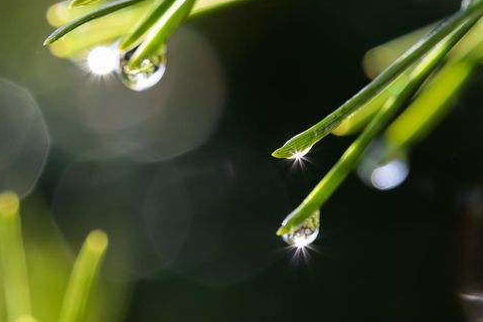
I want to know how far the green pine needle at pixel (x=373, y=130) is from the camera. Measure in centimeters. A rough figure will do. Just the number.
7

